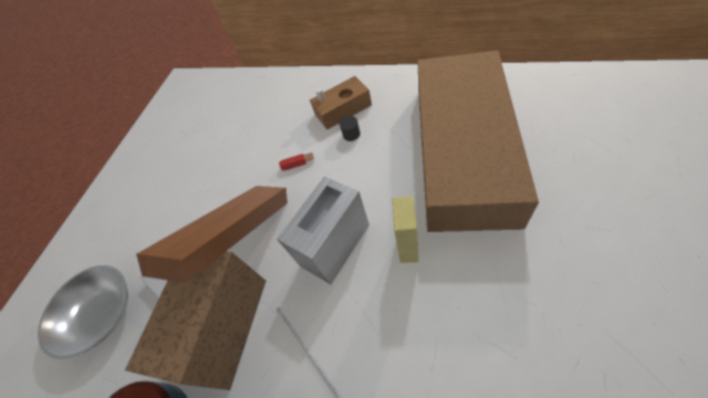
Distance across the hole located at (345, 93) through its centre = 2.0 cm
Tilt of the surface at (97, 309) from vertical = 90 deg
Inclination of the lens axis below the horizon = 56 deg
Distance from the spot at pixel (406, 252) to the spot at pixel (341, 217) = 7.3 cm
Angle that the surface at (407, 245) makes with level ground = 90 deg
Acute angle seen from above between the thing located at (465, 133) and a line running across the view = 87 deg
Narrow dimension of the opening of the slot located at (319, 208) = 1.9 cm
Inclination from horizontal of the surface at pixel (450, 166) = 0 deg
